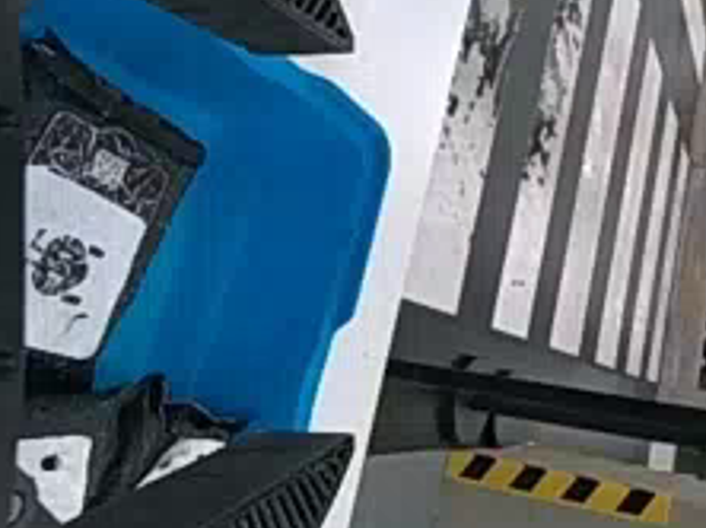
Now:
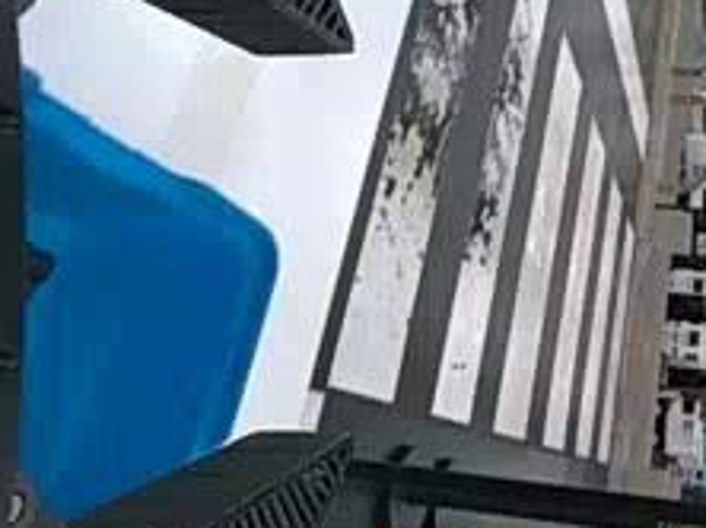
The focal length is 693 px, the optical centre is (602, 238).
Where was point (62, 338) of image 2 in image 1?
[209, 224]
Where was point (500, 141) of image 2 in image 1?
[559, 61]
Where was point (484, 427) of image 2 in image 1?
[541, 342]
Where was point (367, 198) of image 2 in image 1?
hidden
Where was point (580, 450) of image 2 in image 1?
[630, 368]
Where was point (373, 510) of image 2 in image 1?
[439, 414]
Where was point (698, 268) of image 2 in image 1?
out of view
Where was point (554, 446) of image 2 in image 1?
[606, 364]
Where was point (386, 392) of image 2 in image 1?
[450, 305]
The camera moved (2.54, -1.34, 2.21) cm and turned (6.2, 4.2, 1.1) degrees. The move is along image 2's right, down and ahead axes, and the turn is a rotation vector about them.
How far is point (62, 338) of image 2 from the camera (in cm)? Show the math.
Match in image 1: (209, 224)
Lens distortion: too large to triangulate
Depth by eye ~ 35.3 cm
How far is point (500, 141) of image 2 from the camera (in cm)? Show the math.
Match in image 1: (559, 61)
Lens distortion: small
Corrected for the turn = (559, 61) rotated by (-6.2, -4.2, -1.1) degrees = (506, 139)
Shift in x = 506 - 500 = 6 px, too small to triangulate
Depth by eye ~ 305.4 cm
